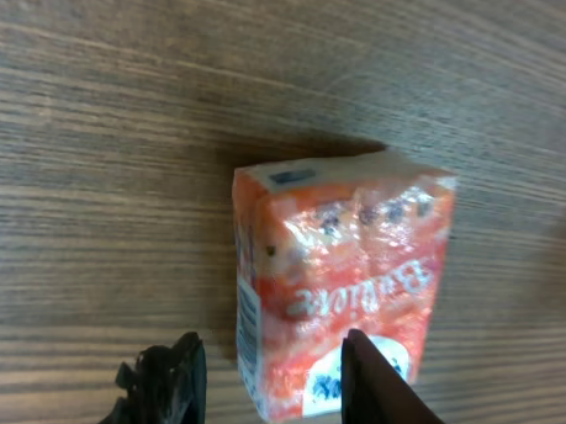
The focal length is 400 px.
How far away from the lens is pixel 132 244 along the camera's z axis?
106 millimetres

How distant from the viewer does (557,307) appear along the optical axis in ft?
0.635

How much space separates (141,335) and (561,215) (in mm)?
170

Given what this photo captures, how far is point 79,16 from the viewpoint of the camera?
0.084 metres

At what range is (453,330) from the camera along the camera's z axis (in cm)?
17.0

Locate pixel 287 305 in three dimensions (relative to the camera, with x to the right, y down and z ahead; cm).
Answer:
(0.1, 2.2, 9.4)

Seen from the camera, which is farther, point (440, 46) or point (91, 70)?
point (440, 46)

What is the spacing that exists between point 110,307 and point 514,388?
8.11 inches

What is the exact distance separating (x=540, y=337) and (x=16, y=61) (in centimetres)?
23.6

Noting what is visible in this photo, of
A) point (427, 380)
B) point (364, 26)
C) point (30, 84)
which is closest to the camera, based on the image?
point (30, 84)

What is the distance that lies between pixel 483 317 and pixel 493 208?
5.3 centimetres

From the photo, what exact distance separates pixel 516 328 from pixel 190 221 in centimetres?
16.4

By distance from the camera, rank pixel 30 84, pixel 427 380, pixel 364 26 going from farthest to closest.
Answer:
pixel 427 380, pixel 364 26, pixel 30 84

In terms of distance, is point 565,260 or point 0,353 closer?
point 0,353

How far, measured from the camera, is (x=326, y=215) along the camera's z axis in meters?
0.090

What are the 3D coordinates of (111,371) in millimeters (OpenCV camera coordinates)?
(-51, 48, 118)

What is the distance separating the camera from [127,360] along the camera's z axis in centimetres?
11.9

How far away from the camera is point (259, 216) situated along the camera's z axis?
0.089m

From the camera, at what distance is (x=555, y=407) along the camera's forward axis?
0.233 metres

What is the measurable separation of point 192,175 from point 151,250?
0.078 feet

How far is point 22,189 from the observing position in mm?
92

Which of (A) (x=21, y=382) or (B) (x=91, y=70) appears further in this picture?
(A) (x=21, y=382)

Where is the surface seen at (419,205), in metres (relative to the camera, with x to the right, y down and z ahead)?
(0.033, -0.002, 0.098)
